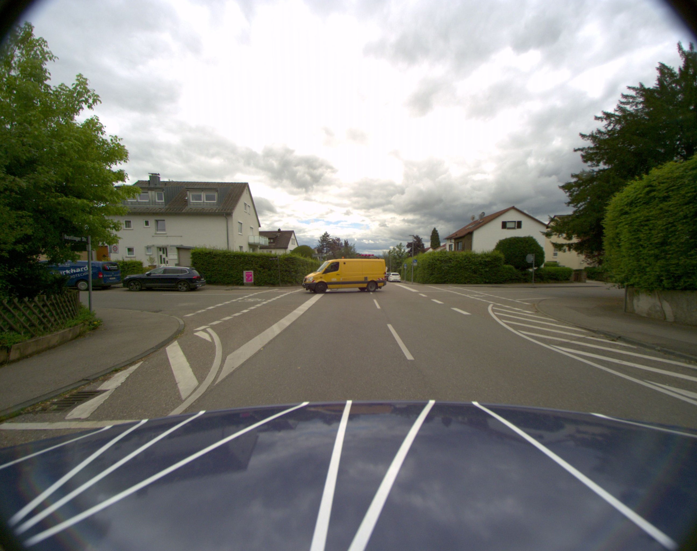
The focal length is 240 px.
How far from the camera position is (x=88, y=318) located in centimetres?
694

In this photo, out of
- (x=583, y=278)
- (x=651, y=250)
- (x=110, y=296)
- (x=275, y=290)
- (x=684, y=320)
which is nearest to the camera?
(x=684, y=320)

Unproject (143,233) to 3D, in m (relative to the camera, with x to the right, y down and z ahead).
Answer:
(-21.21, -4.57, 25.22)

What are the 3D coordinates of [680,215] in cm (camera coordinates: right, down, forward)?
(866, -164, 641)

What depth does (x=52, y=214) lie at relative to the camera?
6.13 meters

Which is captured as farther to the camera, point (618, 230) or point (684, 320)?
point (618, 230)

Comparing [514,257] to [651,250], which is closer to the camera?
[651,250]

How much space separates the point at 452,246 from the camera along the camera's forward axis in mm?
39042

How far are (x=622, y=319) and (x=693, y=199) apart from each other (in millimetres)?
4589

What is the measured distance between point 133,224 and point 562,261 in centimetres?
5952

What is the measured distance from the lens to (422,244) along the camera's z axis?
76.1 metres

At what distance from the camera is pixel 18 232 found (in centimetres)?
587

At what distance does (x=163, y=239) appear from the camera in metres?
25.5

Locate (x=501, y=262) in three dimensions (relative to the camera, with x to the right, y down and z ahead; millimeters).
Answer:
(15883, -1646, 25617)

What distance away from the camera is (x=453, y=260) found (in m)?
26.6

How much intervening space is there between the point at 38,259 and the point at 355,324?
9.17 metres

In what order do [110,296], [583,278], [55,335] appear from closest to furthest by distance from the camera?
1. [55,335]
2. [110,296]
3. [583,278]

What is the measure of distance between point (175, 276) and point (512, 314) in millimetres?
19461

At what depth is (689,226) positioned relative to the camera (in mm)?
6341

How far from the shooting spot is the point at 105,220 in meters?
8.24

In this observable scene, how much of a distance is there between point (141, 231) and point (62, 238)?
22.1 metres

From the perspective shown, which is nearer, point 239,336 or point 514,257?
point 239,336

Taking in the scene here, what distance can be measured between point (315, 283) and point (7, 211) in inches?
467
